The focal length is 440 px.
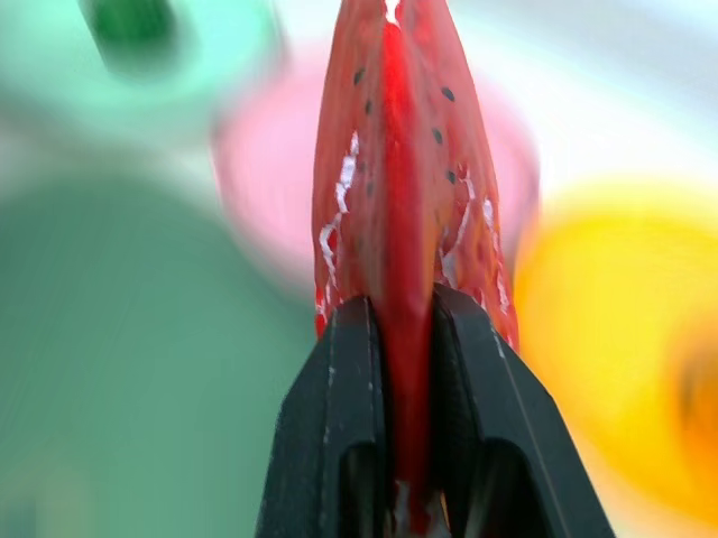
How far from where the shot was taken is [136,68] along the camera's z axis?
31.2cm

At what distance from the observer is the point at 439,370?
69mm

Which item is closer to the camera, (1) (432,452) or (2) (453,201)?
(1) (432,452)

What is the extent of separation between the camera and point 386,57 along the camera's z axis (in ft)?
0.276

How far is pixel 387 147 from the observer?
7.7 centimetres

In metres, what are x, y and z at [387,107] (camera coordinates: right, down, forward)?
(0.006, -0.029, 0.080)

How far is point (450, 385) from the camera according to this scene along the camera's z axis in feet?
0.214

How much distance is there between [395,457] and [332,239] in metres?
0.051

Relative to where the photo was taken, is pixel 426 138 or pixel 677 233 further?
pixel 677 233

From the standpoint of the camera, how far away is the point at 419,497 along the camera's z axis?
6.9cm

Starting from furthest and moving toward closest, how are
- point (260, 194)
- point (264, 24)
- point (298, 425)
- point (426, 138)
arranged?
point (264, 24)
point (260, 194)
point (426, 138)
point (298, 425)

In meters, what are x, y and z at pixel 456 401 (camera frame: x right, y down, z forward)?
(0.015, 0.019, 0.063)

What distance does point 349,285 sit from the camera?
0.089 meters

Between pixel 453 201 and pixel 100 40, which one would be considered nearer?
pixel 453 201

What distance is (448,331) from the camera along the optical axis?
0.226 feet

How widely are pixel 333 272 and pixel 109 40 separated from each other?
287 millimetres

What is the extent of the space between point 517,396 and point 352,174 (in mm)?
52

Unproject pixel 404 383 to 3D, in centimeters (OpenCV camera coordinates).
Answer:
(0.8, 1.8, 6.9)

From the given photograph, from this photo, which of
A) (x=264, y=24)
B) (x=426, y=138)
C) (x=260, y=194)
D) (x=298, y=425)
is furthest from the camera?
(x=264, y=24)

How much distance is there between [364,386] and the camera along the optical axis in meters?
0.061

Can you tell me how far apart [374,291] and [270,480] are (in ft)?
0.111

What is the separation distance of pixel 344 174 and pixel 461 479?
0.062 metres

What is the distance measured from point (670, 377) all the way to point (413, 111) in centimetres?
25.1
